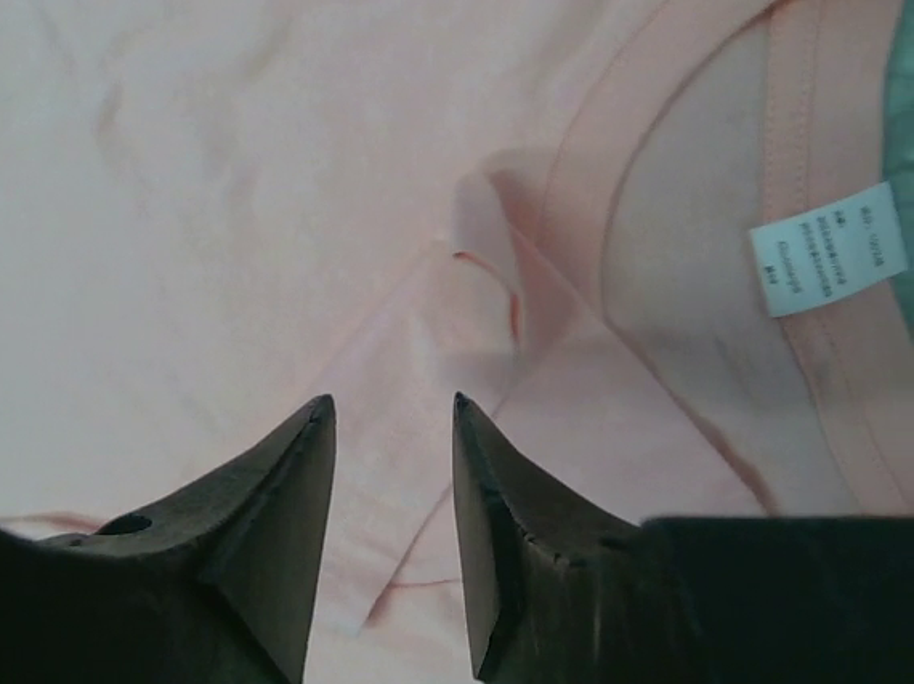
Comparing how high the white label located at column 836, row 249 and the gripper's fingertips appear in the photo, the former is higher.
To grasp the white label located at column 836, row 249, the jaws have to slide right.
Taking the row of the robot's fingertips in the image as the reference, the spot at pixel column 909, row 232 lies above it.
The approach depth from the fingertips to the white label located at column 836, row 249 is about 4.5 cm.
